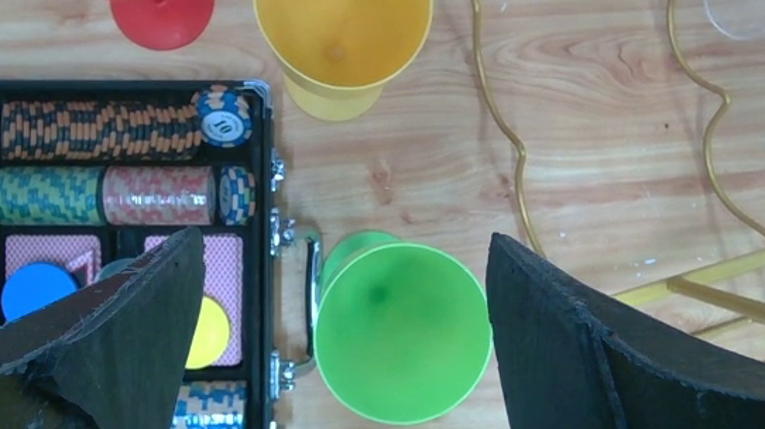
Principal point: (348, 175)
**What move, in m along the camera axes (x right, y down, z forward), would bring the gripper's fingertips exactly to the green cup?**
(0.031, 0.071, 0.197)

